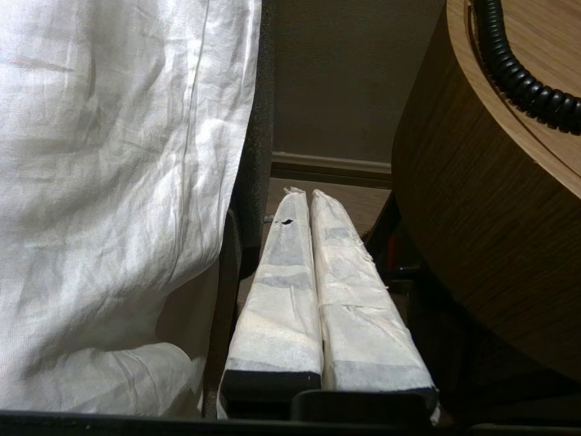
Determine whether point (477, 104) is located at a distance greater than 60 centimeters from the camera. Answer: No.
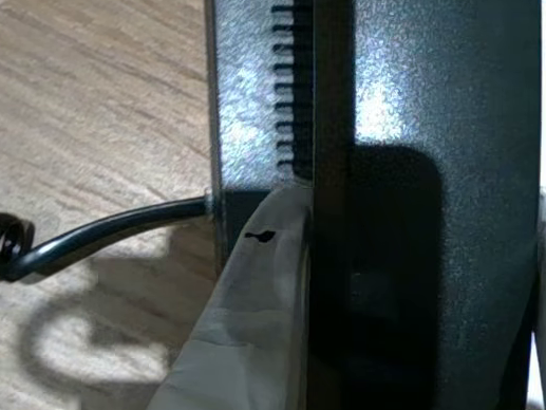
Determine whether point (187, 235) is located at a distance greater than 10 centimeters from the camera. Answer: Yes.
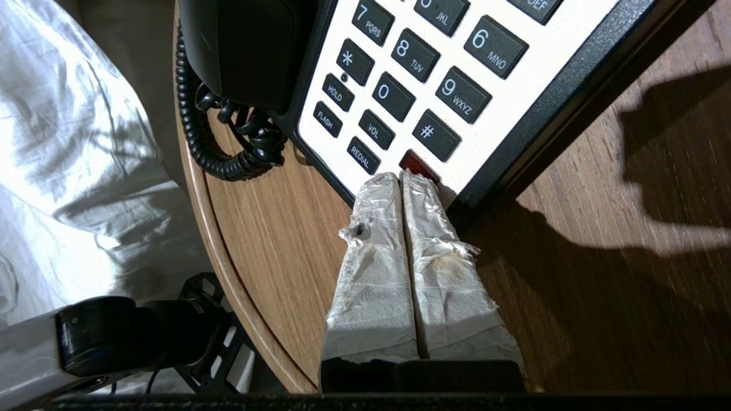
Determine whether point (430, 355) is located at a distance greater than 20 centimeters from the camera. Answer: No.
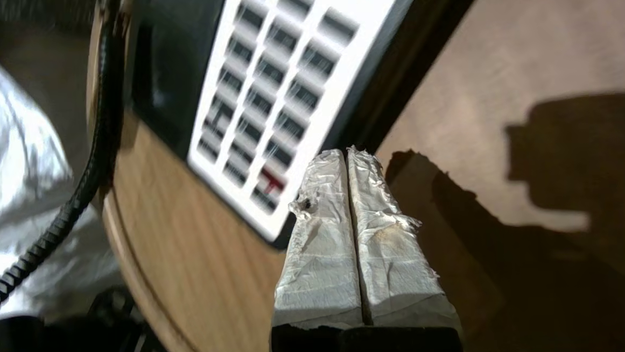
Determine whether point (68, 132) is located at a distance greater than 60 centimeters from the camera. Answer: No.
